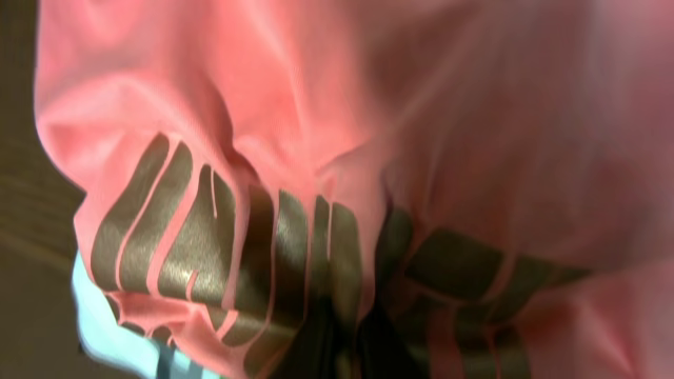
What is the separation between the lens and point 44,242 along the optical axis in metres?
0.237

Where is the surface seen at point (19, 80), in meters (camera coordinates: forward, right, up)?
(0.276, -0.261, 0.089)

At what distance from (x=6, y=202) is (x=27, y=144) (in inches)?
1.79

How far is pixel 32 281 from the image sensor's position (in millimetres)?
233

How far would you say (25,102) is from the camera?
269 millimetres

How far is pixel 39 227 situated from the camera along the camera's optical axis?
24.0 cm

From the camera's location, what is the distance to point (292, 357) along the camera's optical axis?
0.201 ft

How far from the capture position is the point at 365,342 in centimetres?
6.7

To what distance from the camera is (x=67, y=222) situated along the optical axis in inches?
9.41

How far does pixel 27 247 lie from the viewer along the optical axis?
238 mm

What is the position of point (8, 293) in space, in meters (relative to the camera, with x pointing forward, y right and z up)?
(0.232, -0.226, -0.070)

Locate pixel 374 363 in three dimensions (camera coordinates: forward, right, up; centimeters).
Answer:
(5.9, 0.6, -3.0)

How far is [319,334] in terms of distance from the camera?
0.069 m
